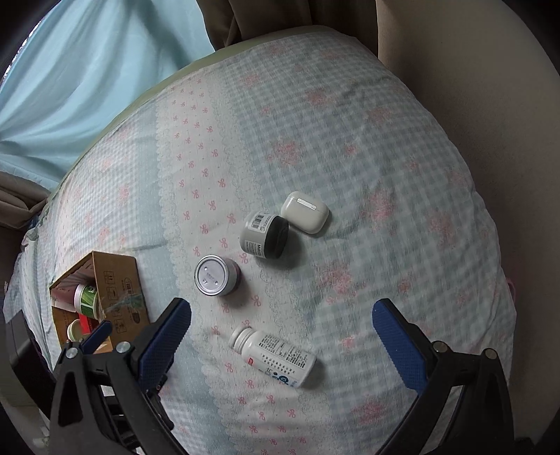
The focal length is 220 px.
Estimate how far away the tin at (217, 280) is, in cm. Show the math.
True span ~ 5.1 cm
Opposite edges: (217, 255), (217, 296)
Apparent span = 296 - 255 = 41 px
Depth = focal length * true span / apparent span = 220 * 5.1 / 41 = 27.4 cm
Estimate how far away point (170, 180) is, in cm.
33.8
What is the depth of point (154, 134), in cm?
37.3
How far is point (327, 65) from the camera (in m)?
0.31
